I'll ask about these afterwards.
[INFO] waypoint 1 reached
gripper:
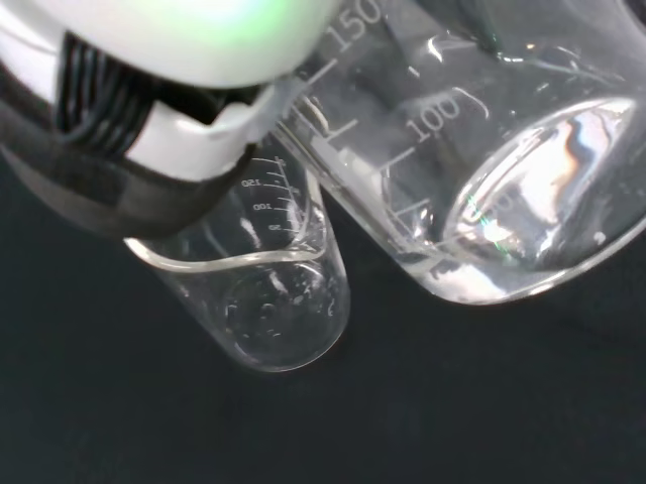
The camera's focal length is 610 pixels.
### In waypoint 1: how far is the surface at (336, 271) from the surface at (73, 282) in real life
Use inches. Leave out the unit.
5.4

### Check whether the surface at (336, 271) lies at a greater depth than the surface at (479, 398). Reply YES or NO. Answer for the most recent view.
YES

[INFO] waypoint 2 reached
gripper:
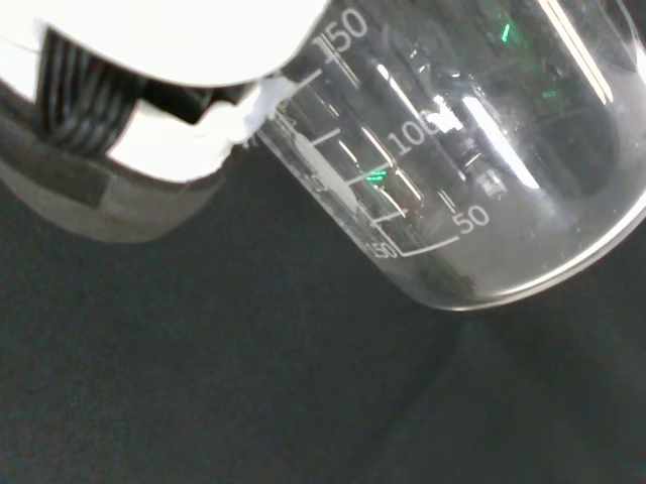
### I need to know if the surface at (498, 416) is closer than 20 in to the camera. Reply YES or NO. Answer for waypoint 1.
YES

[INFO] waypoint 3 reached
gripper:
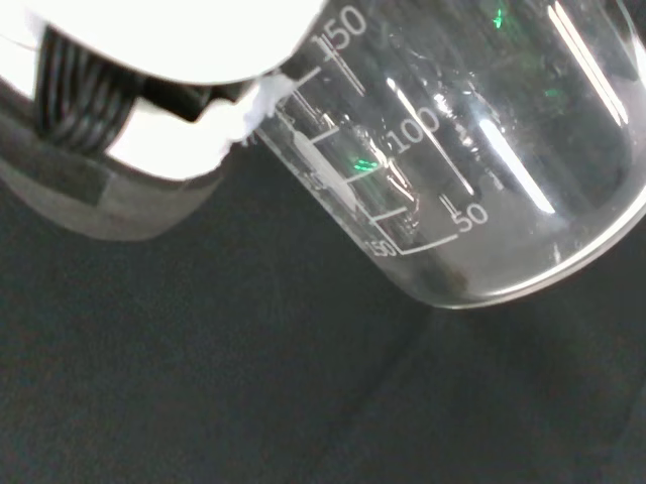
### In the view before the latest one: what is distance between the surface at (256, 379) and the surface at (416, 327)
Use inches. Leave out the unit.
3.4

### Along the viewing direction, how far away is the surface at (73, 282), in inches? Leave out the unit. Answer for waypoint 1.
12.6

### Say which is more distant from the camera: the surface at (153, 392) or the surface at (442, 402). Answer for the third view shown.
surface at (442, 402)

